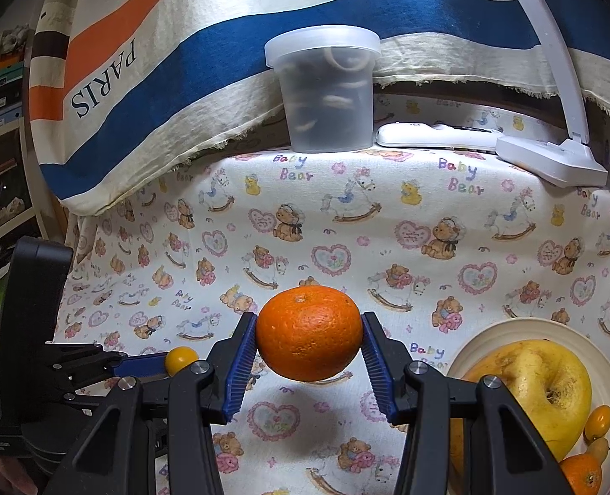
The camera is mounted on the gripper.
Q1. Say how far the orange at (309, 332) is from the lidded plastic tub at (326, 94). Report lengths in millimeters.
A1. About 177 millimeters

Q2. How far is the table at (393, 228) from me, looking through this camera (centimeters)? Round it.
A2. About 19 centimeters

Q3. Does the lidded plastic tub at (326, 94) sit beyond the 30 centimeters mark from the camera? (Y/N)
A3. N

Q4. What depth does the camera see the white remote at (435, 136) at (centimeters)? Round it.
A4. About 19 centimeters

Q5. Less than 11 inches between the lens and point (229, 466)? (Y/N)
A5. Y

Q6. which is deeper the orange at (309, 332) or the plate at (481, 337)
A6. The plate

